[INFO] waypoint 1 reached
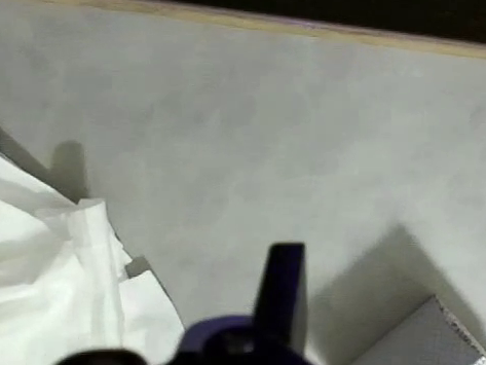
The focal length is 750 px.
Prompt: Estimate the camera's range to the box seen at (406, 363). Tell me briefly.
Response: Somewhere near 56.3 cm.

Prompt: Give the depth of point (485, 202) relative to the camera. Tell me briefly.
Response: Depth: 61.3 cm.

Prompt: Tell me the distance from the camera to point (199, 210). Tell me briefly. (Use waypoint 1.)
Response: 61.4 cm.

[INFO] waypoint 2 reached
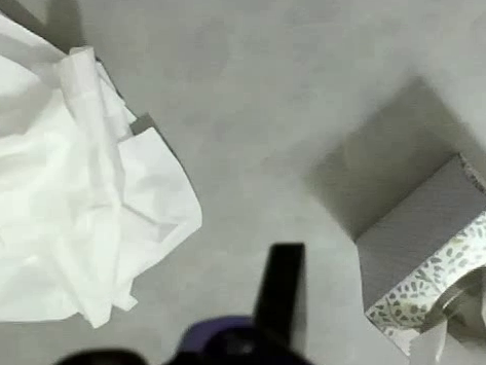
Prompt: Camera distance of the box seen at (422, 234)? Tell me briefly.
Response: Depth: 49.8 cm.

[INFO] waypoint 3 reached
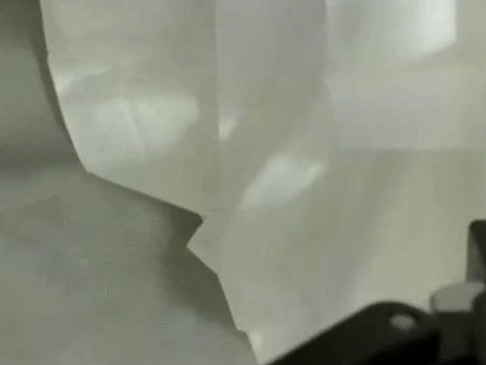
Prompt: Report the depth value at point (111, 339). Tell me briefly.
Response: About 34.6 cm from the camera.

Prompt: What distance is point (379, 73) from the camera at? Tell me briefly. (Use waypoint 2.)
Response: 56.8 cm.

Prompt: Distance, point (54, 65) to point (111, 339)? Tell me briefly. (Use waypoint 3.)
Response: roughly 14.2 cm

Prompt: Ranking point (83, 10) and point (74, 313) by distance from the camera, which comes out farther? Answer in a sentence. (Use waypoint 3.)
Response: Point (74, 313) lies farther out.

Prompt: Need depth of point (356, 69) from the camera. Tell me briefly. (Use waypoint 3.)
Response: Depth: 20.4 cm.

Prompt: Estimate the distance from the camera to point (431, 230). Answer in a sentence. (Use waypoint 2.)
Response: The depth is 49.2 cm.

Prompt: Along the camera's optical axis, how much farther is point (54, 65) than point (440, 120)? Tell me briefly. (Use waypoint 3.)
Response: Just about 5.3 cm.

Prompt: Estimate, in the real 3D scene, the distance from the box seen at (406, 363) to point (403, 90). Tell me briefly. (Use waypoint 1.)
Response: Straight line: 21.7 cm.

